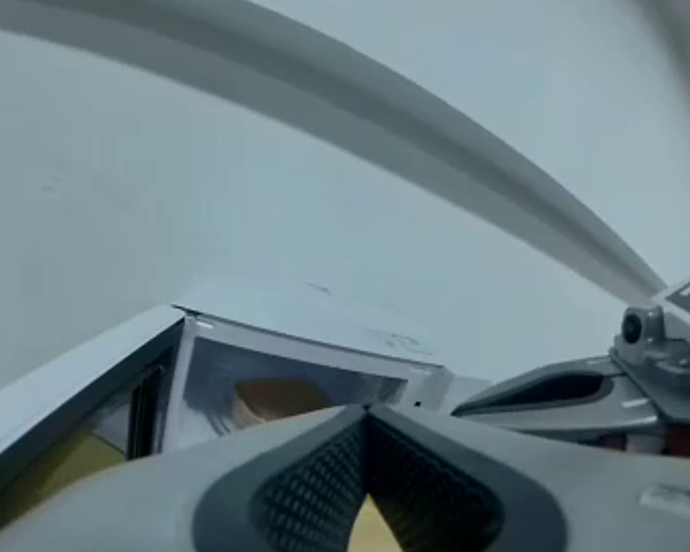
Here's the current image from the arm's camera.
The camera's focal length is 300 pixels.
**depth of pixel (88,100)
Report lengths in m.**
Somewhere near 0.53 meters.

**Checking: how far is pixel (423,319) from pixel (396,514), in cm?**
Looks like 82 centimeters.

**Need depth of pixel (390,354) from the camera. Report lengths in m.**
Approximately 0.41 meters.

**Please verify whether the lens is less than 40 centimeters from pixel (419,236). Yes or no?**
No

